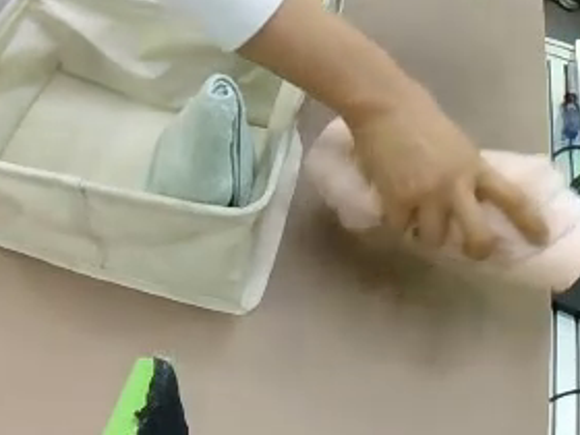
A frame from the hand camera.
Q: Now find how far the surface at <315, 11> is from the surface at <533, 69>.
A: 457 millimeters
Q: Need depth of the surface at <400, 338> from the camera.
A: 635 millimeters
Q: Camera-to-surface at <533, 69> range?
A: 883 millimeters
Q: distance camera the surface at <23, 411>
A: 545 millimeters
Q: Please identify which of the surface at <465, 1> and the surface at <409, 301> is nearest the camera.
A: the surface at <409, 301>
